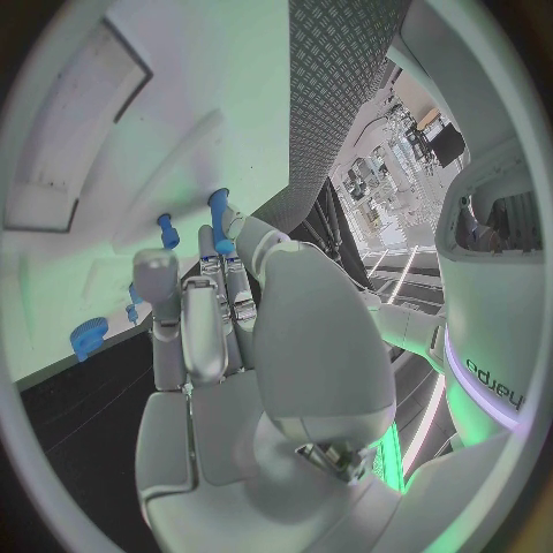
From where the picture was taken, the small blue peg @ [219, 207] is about twelve centimetres away.
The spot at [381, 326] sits thirty-seven centimetres from the camera.
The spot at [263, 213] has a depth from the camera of twenty-seven centimetres.
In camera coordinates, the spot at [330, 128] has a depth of fourteen centimetres.
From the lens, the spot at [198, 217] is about fourteen centimetres away.
